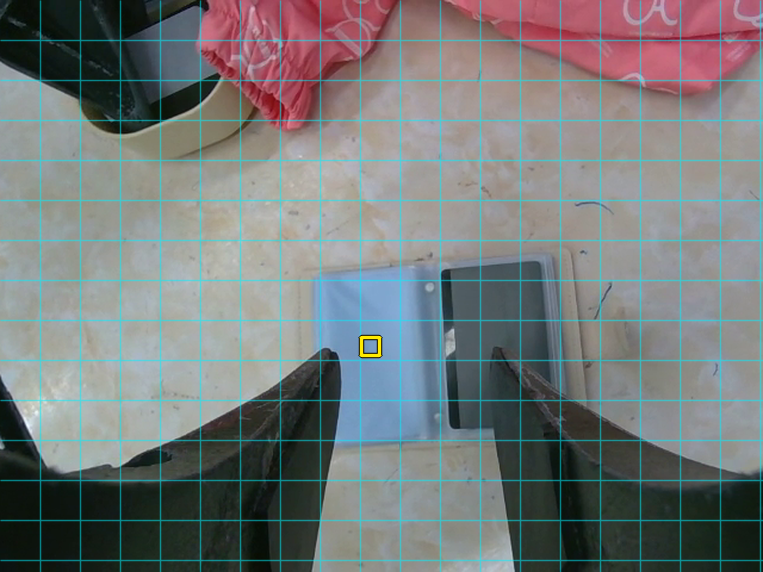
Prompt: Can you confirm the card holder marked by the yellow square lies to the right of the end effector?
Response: No.

